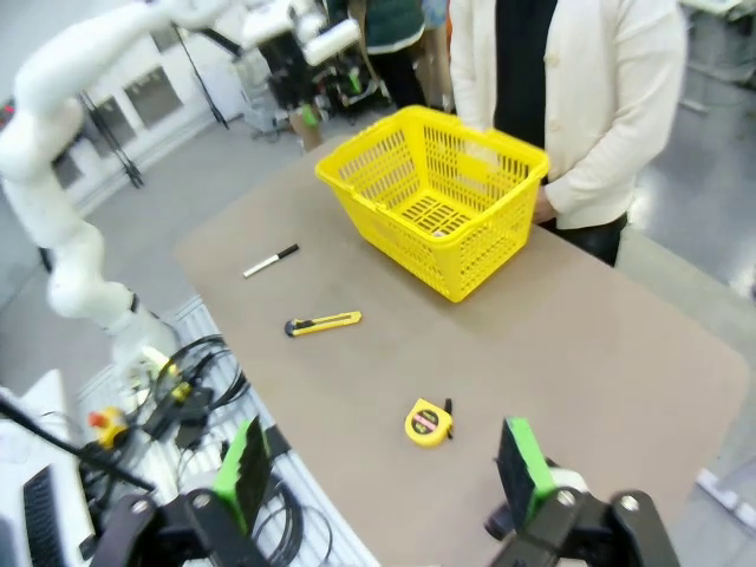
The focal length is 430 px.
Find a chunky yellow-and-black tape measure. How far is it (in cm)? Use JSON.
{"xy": [428, 423], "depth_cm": 57.4}
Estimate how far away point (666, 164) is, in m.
2.055
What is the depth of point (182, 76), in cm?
355.7
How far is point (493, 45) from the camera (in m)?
0.687
